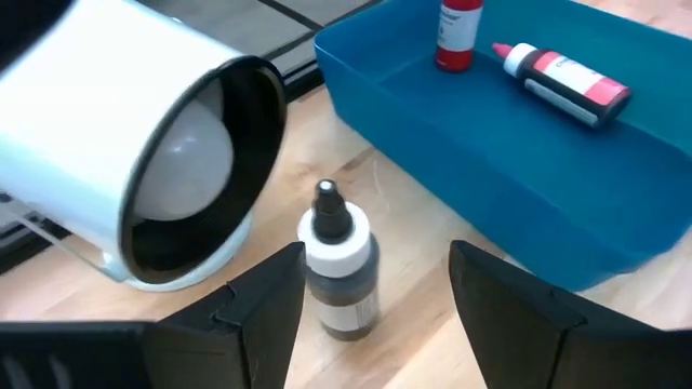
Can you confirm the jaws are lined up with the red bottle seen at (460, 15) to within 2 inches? No
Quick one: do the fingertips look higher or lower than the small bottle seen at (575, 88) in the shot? Lower
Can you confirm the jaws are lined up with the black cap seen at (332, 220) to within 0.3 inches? No
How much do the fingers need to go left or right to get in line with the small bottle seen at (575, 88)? Right 6.5 inches
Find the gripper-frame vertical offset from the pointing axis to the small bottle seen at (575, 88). Up 1.7 inches
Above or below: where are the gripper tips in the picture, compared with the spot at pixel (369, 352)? Above
